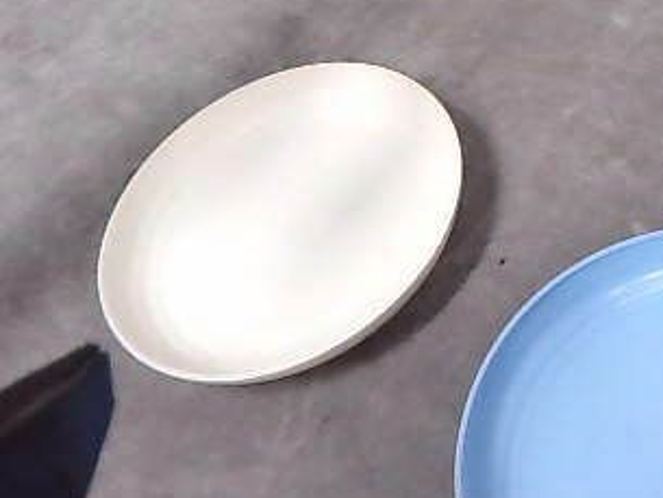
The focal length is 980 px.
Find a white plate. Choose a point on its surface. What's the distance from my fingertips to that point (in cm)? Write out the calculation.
Where the fingertips would meet: pixel (477, 373), depth ~ 12.3 cm
White plate: pixel (285, 218), depth ~ 53.1 cm
Forward = object depth - fingertip depth = 53.1 - 12.3 = 40.8 cm
Right of the fingertips ~ -10.1 cm
Down from the fingertips ~ 1.4 cm
Total distance = sqrt(forward**2 + right**2 + down**2) = sqrt(40.8**2 + (-10.1)**2 + 1.4**2) = 42.1 cm
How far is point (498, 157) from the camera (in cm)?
51.9
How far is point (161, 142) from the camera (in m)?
0.60
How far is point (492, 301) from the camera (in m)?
0.46
